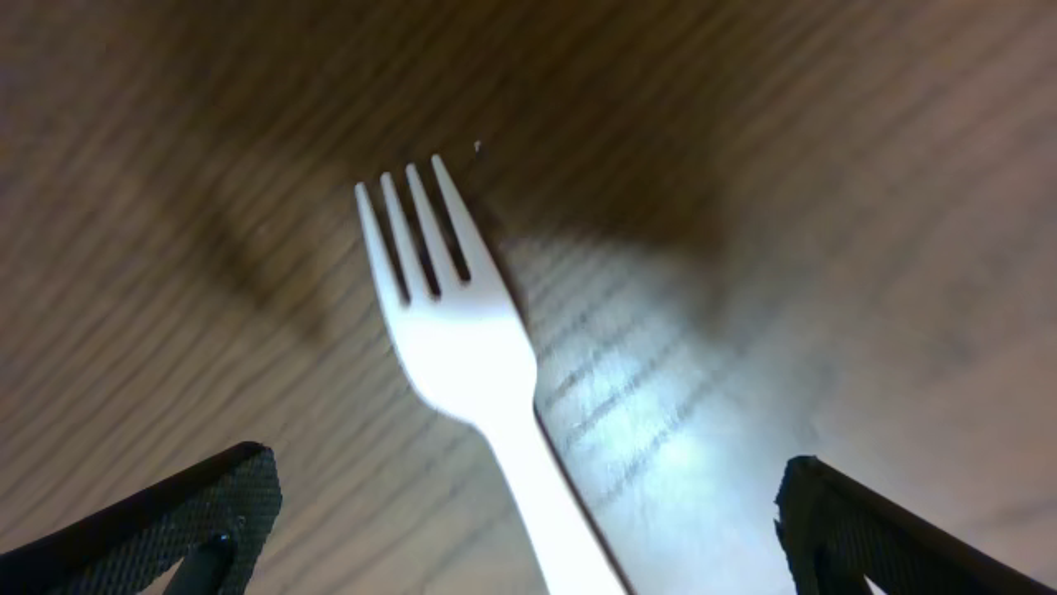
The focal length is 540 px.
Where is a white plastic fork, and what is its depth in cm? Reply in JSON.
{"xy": [456, 329], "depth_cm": 10.6}
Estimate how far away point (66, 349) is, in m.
0.115
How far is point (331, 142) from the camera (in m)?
0.098
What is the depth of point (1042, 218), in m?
0.101
